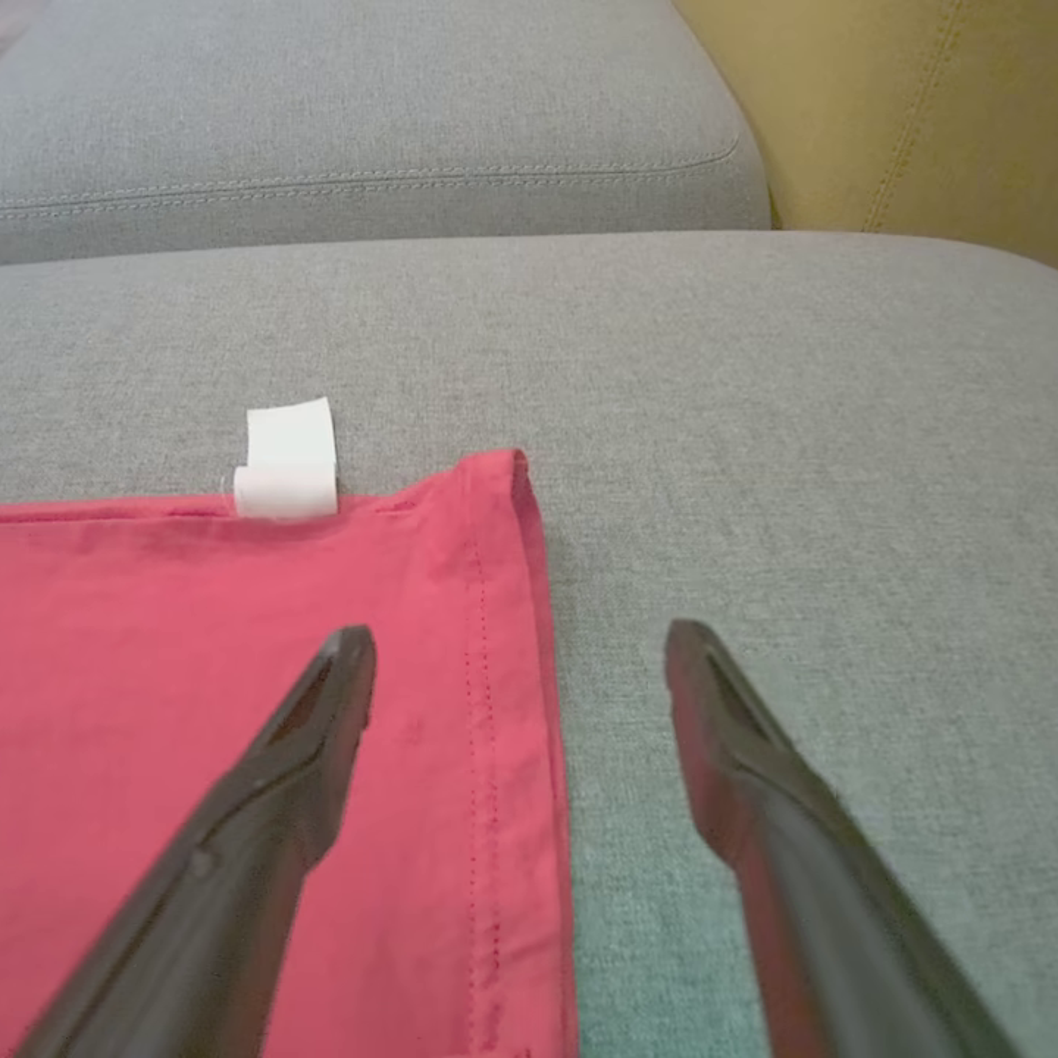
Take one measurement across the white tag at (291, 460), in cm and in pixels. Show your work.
Actual size ≈ 2.7 cm
Edge pixels: (239, 466), (335, 455)
Apparent size = √((335 − 239)² + (466 − 455)²) = 97 px
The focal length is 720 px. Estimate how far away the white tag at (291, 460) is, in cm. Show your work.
Distance = focal length × actual size ÷ apparent size = 720 × 2.7 ÷ 97 = 20.0 cm
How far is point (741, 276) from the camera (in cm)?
28.9
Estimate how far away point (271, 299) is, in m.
0.271
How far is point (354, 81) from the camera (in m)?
0.431
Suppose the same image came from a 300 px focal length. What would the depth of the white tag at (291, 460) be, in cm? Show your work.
Distance = focal length × actual size ÷ apparent size = 300 × 2.7 ÷ 97 = 8.4 cm
